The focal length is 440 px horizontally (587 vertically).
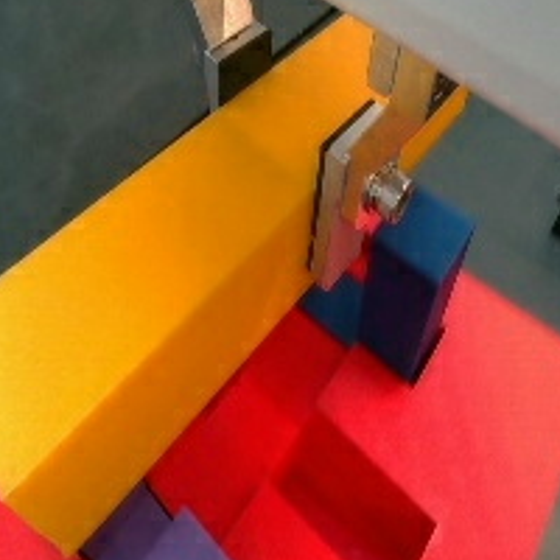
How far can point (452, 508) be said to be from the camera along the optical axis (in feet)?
0.59

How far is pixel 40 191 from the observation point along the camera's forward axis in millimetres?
314

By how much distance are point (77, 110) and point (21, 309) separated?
27.7 cm

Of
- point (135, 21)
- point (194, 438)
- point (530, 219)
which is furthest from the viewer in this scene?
point (135, 21)

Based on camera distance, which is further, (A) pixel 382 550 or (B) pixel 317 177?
(A) pixel 382 550

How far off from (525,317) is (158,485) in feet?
0.62

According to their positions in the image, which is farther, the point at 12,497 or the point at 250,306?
the point at 250,306

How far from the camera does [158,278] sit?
100 millimetres

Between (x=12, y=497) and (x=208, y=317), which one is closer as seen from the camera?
(x=12, y=497)

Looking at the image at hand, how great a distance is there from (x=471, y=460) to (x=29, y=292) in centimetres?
17.6

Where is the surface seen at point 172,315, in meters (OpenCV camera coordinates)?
(-0.024, 0.006, 0.095)

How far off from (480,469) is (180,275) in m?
0.15

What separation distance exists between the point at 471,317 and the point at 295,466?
4.15 inches

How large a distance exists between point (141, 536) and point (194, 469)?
0.101 feet

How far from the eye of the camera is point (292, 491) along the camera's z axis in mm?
227

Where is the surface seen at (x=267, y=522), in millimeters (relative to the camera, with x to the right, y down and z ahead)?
(-5, 74, 176)

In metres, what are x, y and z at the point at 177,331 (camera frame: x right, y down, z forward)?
(-0.022, 0.009, 0.095)

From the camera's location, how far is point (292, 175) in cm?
11.9

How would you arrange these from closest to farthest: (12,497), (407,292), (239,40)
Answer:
1. (12,497)
2. (239,40)
3. (407,292)

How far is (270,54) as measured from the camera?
139 millimetres

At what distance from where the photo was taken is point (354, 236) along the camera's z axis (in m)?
0.13

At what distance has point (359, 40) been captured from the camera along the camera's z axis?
0.500 ft

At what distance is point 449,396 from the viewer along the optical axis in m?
0.20
